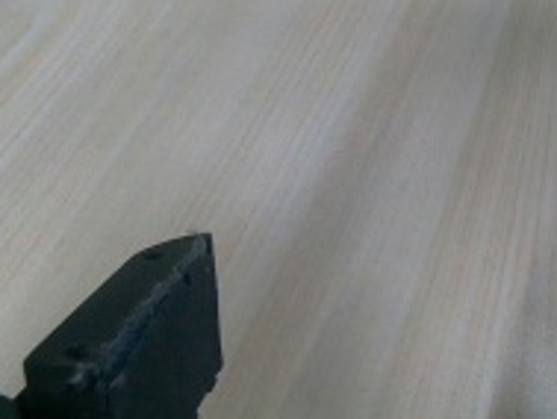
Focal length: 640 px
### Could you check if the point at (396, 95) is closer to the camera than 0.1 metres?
no

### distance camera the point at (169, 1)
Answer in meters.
0.19

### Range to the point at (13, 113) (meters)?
0.18

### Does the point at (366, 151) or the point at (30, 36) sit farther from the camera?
point at (30, 36)

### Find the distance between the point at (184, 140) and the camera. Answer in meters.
0.17

